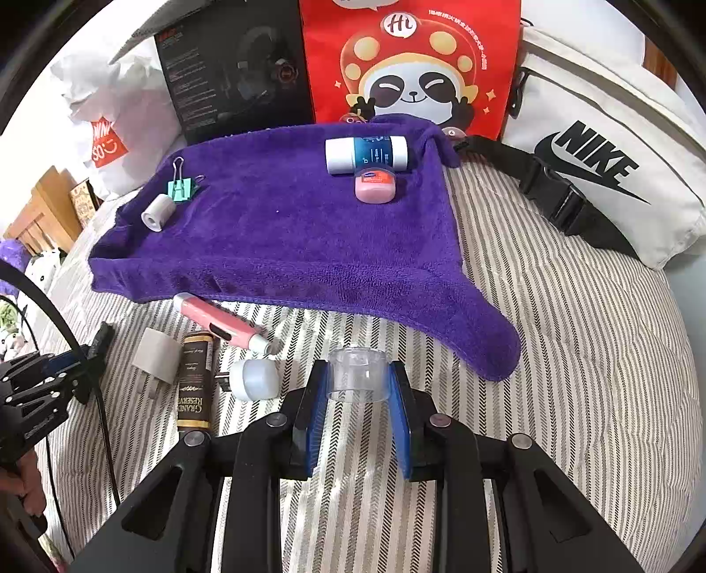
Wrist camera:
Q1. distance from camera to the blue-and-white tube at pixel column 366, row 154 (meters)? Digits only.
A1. 0.221

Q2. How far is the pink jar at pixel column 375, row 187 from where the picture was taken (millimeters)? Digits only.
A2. 205

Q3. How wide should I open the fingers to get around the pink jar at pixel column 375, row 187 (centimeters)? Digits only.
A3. 3.4

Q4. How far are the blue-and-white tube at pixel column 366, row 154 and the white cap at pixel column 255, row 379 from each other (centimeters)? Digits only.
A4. 20.4

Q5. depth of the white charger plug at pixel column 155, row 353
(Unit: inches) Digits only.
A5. 5.2

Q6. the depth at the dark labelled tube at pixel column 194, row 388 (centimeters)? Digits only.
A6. 13.5

